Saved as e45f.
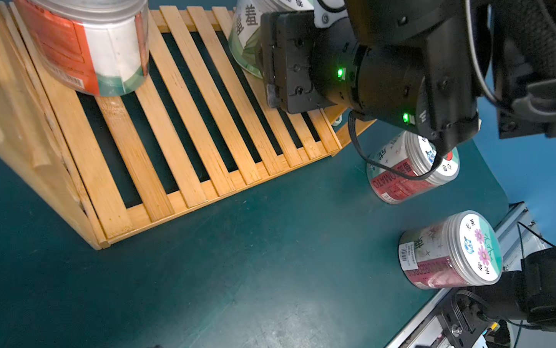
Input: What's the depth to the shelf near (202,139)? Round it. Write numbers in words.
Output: Twenty-six centimetres.
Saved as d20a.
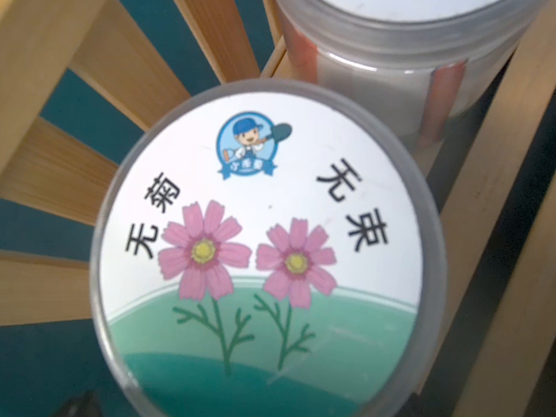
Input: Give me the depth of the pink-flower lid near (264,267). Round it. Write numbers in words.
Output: Nine centimetres.
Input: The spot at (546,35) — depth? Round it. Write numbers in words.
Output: Eighteen centimetres.
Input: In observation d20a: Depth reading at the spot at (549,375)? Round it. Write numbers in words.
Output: Seventeen centimetres.
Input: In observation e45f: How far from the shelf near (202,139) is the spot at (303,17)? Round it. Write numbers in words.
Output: Thirteen centimetres.
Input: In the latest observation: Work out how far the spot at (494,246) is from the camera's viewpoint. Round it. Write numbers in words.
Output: Eighteen centimetres.
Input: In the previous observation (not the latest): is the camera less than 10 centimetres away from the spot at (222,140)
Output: Nope.
